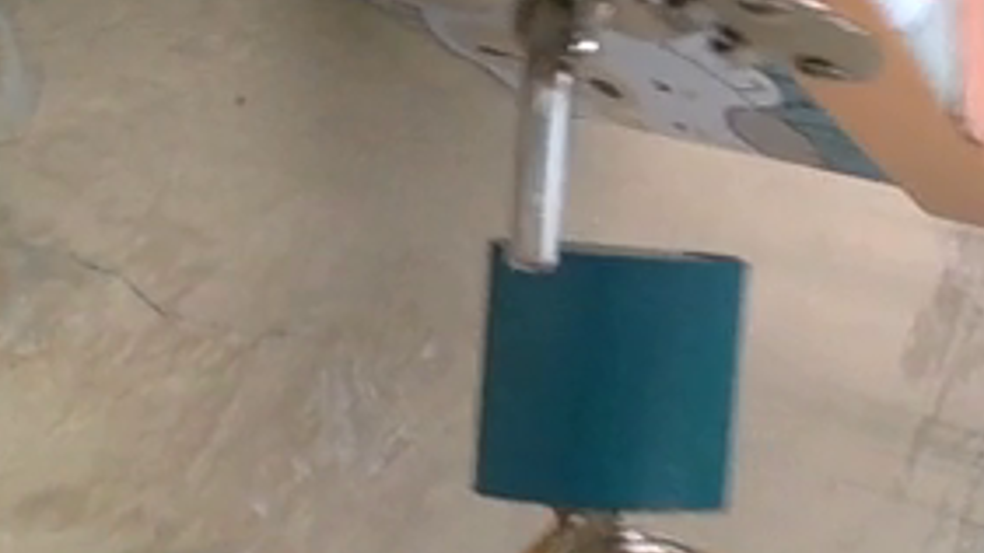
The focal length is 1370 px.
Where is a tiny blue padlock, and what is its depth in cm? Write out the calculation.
Position in the image: (614, 351)
Endpoints: (598, 514), (620, 249)
Apparent size = sqrt((620 - 598)^2 + (514 - 249)^2) = 266 px
Actual size ≈ 2.5 cm
Distance from the camera = focal length * actual size / apparent size = 1370 * 2.5 / 266 = 12.9 cm
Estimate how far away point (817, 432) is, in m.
0.354
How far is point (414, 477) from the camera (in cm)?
19.4
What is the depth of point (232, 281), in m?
0.152
